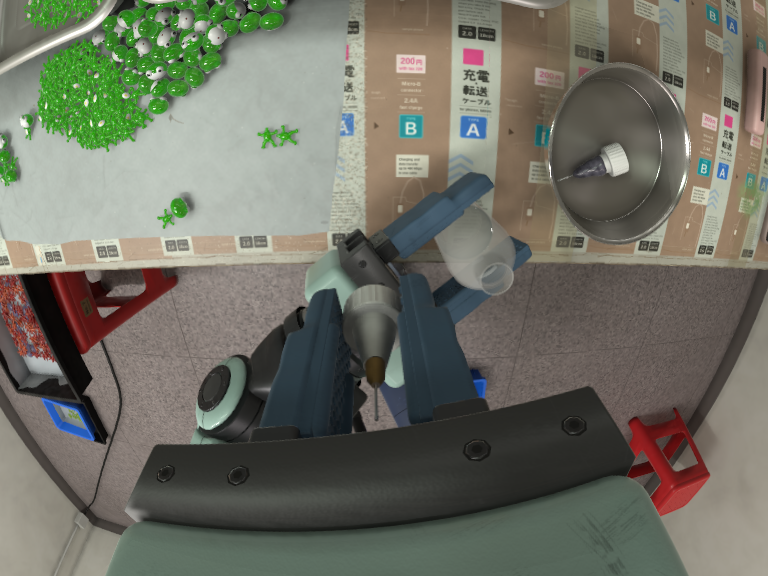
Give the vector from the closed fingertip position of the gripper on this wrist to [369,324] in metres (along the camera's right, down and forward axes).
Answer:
(-0.001, 0.004, -0.021)

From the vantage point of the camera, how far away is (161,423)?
1415mm

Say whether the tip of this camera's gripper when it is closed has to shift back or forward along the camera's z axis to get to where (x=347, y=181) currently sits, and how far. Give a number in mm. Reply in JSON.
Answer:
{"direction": "forward", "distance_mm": 132}

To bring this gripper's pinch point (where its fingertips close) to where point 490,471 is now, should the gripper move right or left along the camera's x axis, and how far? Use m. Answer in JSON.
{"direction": "right", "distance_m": 0.021}

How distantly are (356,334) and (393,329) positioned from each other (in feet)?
0.045

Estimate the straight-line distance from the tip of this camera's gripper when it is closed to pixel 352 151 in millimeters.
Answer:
168

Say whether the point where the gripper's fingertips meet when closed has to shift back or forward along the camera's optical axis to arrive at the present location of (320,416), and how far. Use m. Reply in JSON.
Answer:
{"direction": "back", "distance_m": 0.067}

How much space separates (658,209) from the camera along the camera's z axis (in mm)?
265

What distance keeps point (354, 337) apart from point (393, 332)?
0.015 m

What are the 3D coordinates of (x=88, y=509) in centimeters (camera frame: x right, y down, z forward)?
(-238.2, 178.6, 194.7)

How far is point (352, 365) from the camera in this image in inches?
8.95

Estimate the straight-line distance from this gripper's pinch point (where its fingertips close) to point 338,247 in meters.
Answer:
0.102

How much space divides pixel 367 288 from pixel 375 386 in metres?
0.045

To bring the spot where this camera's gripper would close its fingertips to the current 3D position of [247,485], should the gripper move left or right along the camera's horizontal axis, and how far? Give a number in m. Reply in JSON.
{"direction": "left", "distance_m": 0.020}

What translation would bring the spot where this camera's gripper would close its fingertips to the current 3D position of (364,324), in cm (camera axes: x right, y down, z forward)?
(-0.3, 0.4, -2.0)

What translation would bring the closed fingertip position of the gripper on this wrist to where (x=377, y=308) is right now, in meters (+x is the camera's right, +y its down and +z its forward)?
(0.002, -0.002, -0.016)

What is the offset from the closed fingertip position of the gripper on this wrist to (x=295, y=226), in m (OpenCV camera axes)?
(-0.069, -0.060, 0.147)

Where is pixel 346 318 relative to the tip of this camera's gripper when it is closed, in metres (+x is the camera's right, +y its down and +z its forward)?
(-0.010, 0.002, -0.015)

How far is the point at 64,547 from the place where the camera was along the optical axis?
1.541m

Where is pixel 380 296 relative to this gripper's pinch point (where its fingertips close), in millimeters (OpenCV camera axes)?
(3, -6, -13)
